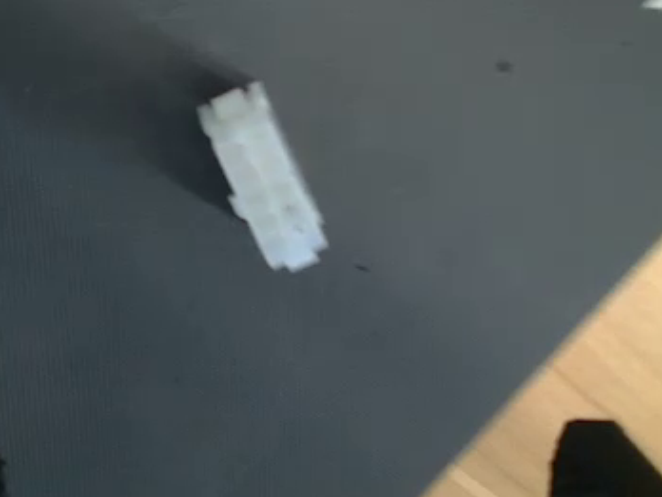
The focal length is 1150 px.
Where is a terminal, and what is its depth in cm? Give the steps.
Pixel: (265, 178)
Opposite edges: (223, 93), (302, 267)
Apparent size = √((302 − 223)² + (267 − 93)²) = 191 px
Physical size ≈ 3.1 cm
Distance from the camera = focal length × physical size / apparent size = 1150 × 3.1 / 191 = 18.7 cm
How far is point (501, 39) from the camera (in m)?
0.202
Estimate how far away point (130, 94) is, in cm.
19.9
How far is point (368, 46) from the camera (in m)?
0.201
